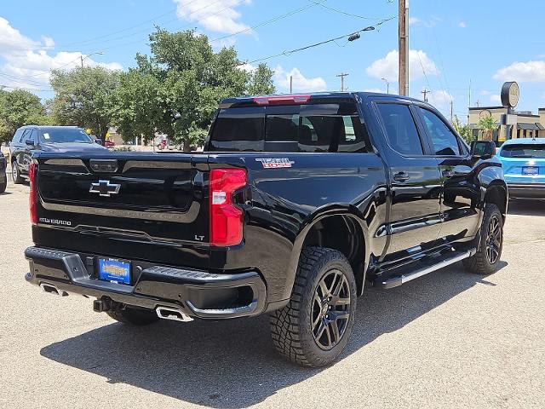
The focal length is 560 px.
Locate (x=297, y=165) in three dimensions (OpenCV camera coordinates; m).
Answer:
(0.17, -0.26, 3.72)

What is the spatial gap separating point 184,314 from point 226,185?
0.81 m

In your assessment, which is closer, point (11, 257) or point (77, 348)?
point (77, 348)

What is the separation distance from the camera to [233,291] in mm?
3336

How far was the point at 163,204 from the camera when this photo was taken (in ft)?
11.2

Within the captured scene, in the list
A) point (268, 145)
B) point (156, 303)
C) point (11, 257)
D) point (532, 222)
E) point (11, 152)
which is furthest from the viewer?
point (11, 152)

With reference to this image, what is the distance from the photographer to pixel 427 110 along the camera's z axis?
5824 mm

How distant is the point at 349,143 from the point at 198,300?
2.26 meters

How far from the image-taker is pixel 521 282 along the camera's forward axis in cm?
668

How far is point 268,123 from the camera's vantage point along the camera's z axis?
17.5ft

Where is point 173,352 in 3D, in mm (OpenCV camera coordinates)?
(-768, 1144, 4348)

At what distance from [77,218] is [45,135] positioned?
13.7 m

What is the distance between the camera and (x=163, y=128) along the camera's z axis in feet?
126

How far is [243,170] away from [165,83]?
34.6 m

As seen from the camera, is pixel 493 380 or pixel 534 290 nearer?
pixel 493 380

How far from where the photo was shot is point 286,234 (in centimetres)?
358

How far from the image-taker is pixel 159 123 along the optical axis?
38.1 m

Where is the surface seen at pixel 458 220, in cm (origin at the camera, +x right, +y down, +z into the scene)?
(198, 17, 598)

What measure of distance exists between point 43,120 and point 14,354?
6873 cm

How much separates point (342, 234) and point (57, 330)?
258 centimetres

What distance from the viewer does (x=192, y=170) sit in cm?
329

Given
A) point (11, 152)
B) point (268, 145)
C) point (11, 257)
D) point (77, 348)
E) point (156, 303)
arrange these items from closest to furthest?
point (156, 303)
point (77, 348)
point (268, 145)
point (11, 257)
point (11, 152)

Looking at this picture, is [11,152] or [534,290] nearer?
[534,290]
